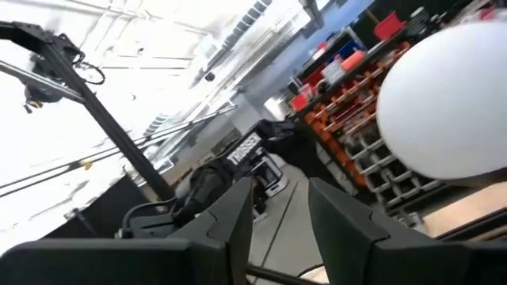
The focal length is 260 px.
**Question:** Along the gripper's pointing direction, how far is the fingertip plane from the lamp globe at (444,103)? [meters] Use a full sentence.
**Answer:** The along-axis distance from the fingertips to the lamp globe at (444,103) works out to 0.191 m.

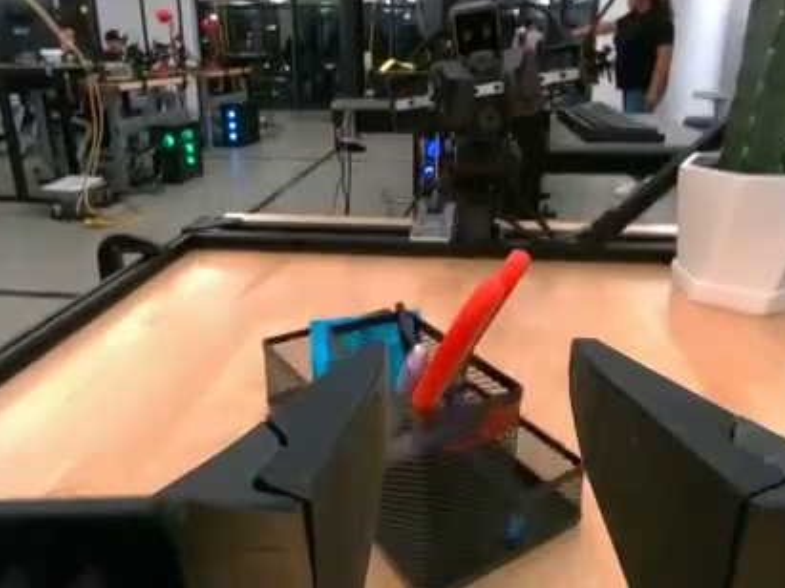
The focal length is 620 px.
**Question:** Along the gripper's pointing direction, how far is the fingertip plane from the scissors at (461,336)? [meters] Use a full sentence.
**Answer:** The along-axis distance from the fingertips to the scissors at (461,336) works out to 0.118 m.

